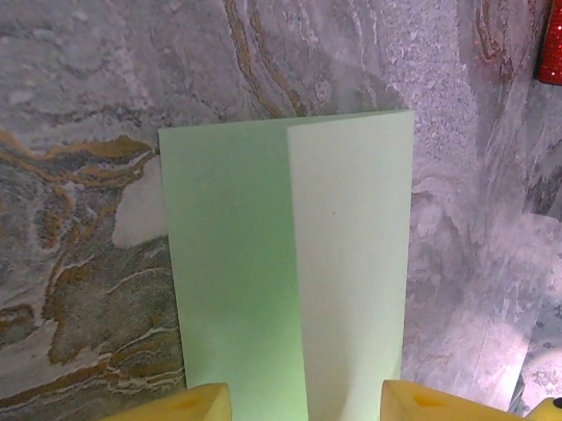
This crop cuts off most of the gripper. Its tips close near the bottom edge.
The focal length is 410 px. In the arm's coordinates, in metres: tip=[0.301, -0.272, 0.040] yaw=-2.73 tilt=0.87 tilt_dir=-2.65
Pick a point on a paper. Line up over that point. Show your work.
Paper: at (305, 363)
Where the gripper would land: (303, 403)
Gap right in the image: about -0.004 m
Gap up in the image: about 0.015 m
Image right, in the arm's axes = (cos(yaw), sin(yaw)) = (cos(-2.73), sin(-2.73)) = (-0.916, -0.400)
Image up, in the arm's axes = (-sin(yaw), cos(yaw)) = (0.400, -0.916)
Move = gap right * image right + gap up * image up = -0.004 * (-0.916, -0.400) + 0.015 * (0.400, -0.916) = (0.010, -0.012) m
New position = tip + move = (0.301, -0.272) + (0.010, -0.012) = (0.311, -0.284) m
Distance to move = sqrt(0.010^2 + (-0.012)^2) = 0.016 m
Lined up already (within 0.02 m)? 0.016 < 0.02, so yes
